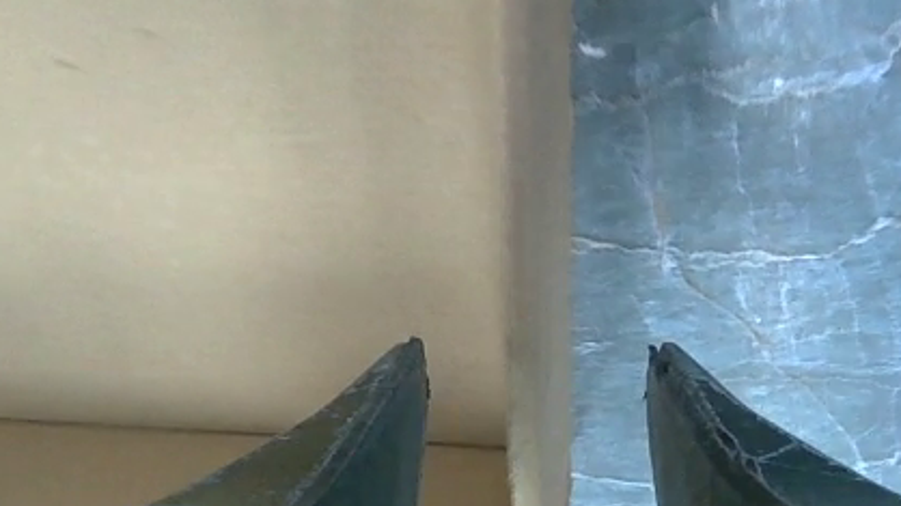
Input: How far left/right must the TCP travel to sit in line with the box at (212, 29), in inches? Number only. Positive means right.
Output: -2.9
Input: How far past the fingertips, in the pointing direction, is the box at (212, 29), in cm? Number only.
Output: 8.0
